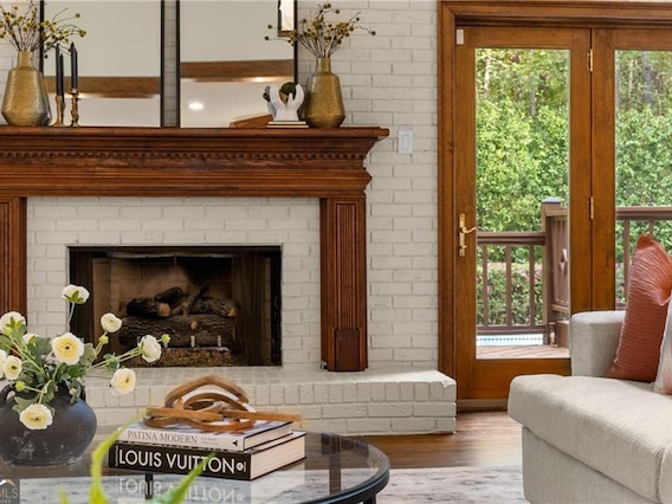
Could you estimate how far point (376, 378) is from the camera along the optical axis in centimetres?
473

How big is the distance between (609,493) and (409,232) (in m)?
2.68

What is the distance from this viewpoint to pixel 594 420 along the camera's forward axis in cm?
251

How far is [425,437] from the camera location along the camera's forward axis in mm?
4580

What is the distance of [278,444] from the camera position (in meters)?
2.10

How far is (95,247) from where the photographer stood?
4.93 m

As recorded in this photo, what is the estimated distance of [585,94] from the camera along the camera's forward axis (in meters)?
5.31

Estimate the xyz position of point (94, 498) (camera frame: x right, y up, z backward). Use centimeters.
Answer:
(-16, -16, -67)

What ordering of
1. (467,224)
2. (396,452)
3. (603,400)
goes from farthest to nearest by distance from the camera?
(467,224) > (396,452) > (603,400)

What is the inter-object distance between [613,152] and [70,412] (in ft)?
12.5

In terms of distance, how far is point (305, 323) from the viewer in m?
4.99

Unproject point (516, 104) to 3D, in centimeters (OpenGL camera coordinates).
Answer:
(92, 75, -527)

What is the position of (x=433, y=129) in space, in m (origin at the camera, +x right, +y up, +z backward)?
(0.47, 0.60, -5.04)

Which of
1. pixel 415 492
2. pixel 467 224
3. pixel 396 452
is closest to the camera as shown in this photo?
pixel 415 492

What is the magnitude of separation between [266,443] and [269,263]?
3.05 m

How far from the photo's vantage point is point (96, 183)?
473 cm

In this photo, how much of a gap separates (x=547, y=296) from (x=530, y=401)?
96.2 inches

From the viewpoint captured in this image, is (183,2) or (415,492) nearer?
(415,492)

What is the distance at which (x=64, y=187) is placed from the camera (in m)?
4.72

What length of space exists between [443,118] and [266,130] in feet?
2.99

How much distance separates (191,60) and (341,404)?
1.75m

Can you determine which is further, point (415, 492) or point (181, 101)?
point (181, 101)

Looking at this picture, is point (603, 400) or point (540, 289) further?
point (540, 289)
